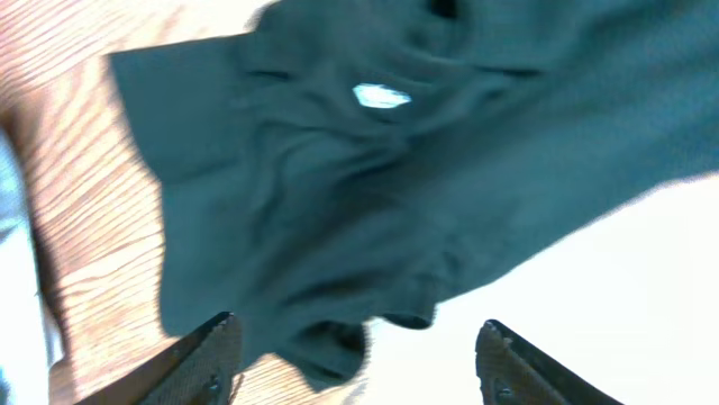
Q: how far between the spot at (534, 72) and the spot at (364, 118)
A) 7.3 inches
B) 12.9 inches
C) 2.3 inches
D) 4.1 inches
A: D)
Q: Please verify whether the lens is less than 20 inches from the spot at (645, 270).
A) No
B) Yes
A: B)
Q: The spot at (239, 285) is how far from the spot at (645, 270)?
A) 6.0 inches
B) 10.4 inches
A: B)
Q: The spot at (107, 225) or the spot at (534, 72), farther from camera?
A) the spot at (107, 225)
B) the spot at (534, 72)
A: A)
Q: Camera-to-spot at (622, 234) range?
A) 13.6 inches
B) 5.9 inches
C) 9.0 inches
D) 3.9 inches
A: C)
